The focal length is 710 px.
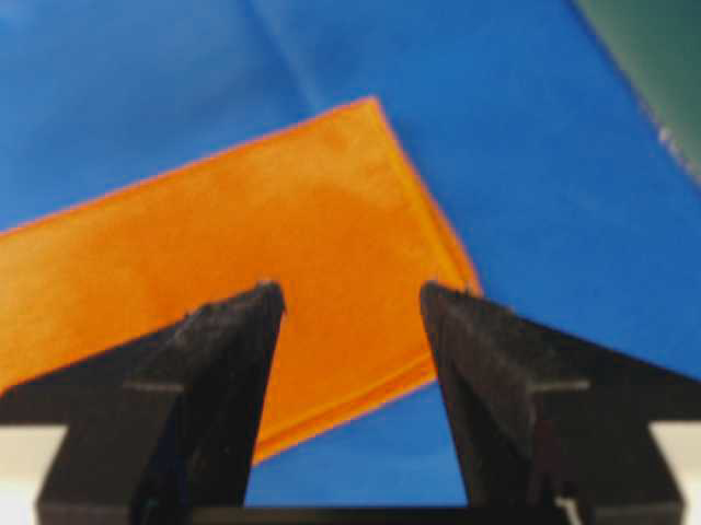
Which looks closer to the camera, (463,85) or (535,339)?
(535,339)

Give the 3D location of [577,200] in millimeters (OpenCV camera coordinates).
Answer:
(118, -37, 362)

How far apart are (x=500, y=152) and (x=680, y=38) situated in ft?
0.437

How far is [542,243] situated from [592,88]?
10.1cm

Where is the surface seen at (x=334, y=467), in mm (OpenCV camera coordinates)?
(-5, 85, 309)

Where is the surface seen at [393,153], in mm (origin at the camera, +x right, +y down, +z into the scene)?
(25, -62, 368)

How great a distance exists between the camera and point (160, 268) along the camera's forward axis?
34.2cm

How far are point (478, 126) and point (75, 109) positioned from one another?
8.45 inches

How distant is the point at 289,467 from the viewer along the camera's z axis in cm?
30.9

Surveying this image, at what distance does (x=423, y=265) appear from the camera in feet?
1.128

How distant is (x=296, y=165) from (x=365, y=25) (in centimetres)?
10.1

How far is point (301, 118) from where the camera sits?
1.241ft

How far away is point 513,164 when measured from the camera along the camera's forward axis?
0.370m

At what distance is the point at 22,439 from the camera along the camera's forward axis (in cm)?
7.3

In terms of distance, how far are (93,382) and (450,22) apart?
0.366 metres

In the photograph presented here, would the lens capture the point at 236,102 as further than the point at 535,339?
Yes

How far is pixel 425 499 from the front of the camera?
12.03 inches

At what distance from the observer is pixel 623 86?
39.0 cm

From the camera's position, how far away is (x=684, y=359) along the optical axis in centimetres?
33.1

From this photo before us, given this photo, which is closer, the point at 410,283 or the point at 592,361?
the point at 592,361

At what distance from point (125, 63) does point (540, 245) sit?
9.56 inches
